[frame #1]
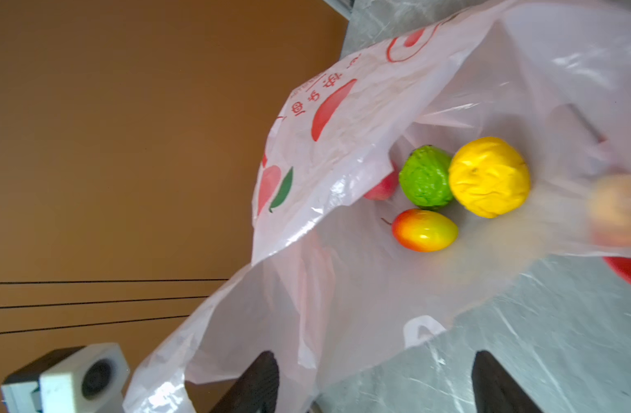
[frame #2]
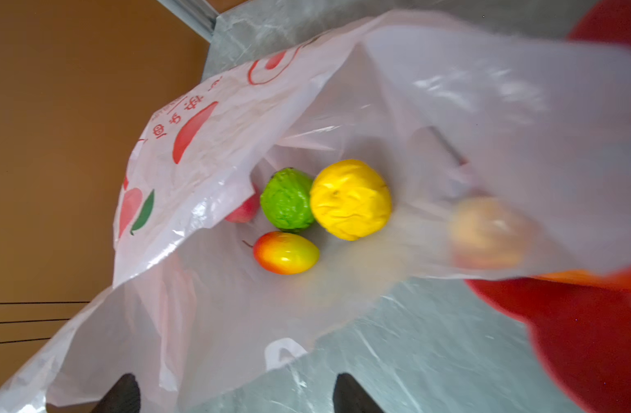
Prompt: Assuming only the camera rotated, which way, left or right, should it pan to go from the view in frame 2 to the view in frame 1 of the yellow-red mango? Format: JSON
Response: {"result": "left"}

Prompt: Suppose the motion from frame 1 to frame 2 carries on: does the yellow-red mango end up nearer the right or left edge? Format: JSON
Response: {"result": "left"}

